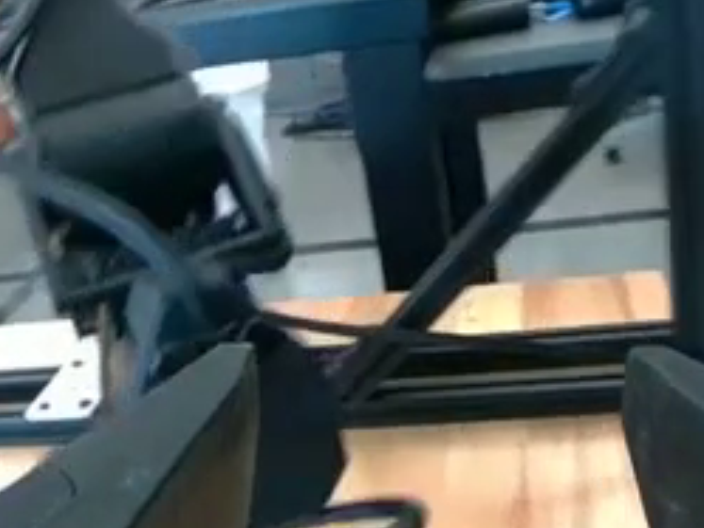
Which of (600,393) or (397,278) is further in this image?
(397,278)

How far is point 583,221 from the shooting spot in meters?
2.666

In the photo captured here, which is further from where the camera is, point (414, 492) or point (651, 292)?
point (651, 292)

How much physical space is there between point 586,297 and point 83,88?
47.7cm

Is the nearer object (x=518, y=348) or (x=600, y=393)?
(x=600, y=393)

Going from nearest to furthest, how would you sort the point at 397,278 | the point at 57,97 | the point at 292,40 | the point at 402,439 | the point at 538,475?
the point at 57,97
the point at 538,475
the point at 402,439
the point at 292,40
the point at 397,278

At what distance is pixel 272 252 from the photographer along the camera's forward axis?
321 mm

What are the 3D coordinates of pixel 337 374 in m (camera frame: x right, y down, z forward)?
(-0.009, 0.069, 0.585)

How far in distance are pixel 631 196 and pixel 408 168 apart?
204.2 cm

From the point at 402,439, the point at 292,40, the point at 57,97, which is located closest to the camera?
the point at 57,97

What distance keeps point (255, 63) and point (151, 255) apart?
58.2 centimetres

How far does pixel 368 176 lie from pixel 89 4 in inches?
23.01

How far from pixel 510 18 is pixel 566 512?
545 millimetres

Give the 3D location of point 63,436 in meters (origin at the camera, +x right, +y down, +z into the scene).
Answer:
(-0.198, 0.118, 0.637)

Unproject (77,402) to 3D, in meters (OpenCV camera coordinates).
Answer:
(-0.190, 0.096, 0.642)

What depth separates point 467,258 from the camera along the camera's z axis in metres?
0.530

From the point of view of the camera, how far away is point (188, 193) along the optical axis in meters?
0.326

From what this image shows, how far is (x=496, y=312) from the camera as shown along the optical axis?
2.310 feet

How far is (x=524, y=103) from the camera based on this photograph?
850 millimetres

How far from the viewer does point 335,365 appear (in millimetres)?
588

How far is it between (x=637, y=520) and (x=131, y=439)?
0.452 m

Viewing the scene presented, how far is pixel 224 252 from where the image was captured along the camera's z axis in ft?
1.034

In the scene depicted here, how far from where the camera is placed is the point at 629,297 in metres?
0.693
